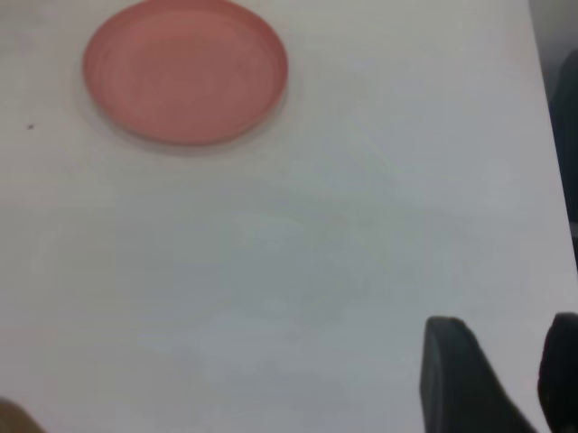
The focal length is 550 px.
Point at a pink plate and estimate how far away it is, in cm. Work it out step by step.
Pixel: (185, 70)
Edges: (83, 73), (286, 73)
Span in pixels = 286 - 83 = 203 px
Physical span ~ 20.4 cm
Distance from the camera = focal length * physical span / span in pixels = 550 * 20.4 / 203 = 55.3 cm
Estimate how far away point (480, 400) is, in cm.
9.1
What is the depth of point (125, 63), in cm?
57.2
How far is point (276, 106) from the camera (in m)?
0.563
